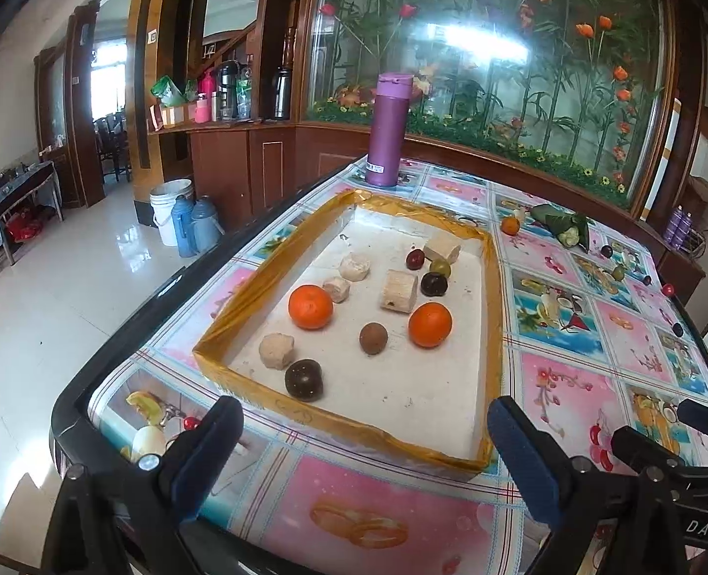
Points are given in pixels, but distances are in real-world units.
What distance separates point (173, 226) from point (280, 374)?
180.5 centimetres

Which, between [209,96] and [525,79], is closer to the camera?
[525,79]

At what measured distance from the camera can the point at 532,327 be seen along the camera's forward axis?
10.67 inches

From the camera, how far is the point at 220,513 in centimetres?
11.9

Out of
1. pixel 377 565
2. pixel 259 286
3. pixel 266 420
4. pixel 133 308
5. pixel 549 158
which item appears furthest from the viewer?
pixel 133 308

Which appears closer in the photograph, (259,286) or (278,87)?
(259,286)

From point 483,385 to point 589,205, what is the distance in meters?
1.42

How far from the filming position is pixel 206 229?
4.862 feet

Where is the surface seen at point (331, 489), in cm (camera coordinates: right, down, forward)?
(-1.3, 11.1, 14.0)

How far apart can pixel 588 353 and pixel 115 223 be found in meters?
3.01

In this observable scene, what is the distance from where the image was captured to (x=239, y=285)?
0.28 metres

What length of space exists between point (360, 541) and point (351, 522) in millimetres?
12

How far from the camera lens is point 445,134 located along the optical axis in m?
1.23

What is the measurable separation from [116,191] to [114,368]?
380.9 centimetres

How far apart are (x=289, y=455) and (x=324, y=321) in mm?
107

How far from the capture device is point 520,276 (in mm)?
342

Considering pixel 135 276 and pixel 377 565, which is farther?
pixel 135 276

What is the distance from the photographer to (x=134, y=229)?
1918 mm

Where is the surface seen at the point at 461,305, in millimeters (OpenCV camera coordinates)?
(106, 16, 284)

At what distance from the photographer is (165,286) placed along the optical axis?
0.878 feet

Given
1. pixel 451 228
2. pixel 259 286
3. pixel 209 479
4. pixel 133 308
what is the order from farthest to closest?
pixel 133 308
pixel 451 228
pixel 259 286
pixel 209 479

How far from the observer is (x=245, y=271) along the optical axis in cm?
29.7

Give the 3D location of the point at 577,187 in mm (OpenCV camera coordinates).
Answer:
(1052, -504, 1098)
